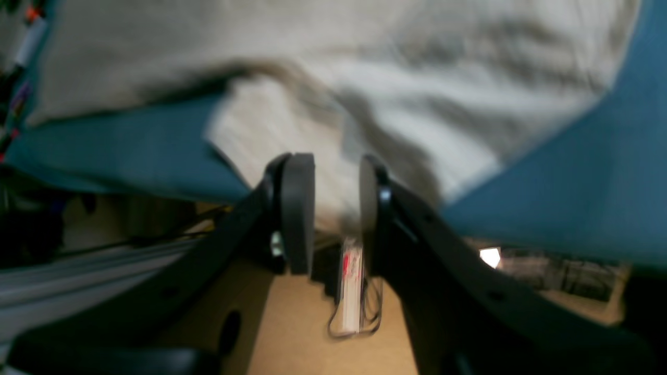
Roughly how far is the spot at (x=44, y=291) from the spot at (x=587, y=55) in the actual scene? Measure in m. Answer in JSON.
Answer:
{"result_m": 0.421}
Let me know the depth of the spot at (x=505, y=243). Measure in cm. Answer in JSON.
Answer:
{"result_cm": 18.5}
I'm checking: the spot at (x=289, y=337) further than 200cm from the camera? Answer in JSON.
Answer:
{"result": false}
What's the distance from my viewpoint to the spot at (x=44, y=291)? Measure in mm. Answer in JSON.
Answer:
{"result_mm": 225}
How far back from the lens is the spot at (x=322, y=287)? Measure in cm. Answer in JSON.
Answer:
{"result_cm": 101.5}
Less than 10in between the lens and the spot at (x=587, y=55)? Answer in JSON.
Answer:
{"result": true}
